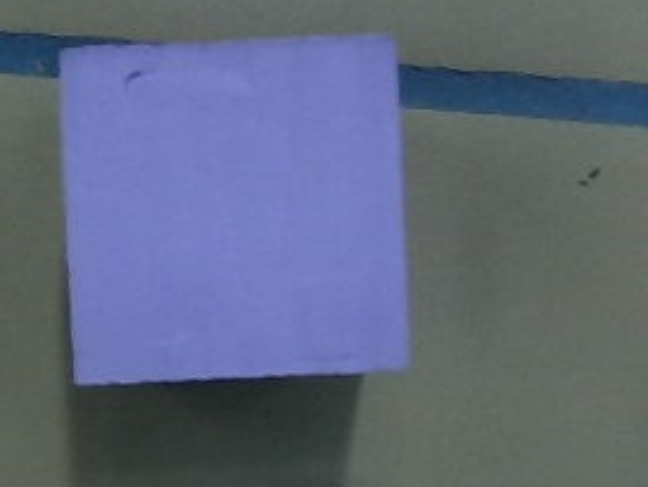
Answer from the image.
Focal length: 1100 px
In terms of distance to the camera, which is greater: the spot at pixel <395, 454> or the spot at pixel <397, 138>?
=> the spot at pixel <395, 454>
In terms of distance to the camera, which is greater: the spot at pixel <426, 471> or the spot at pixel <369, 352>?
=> the spot at pixel <426, 471>
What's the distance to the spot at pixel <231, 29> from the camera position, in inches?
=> 9.9in
